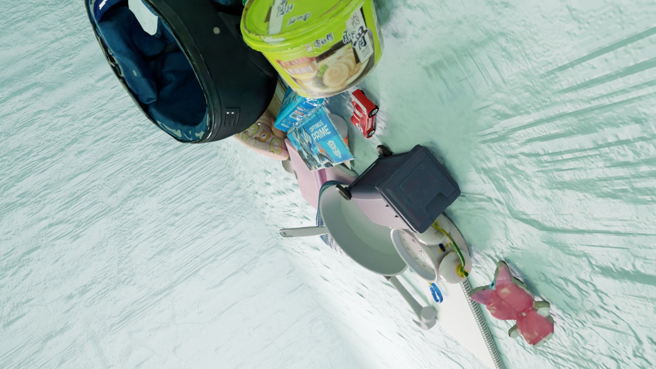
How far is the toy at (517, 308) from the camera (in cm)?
58.4
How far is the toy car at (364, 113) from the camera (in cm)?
67.2
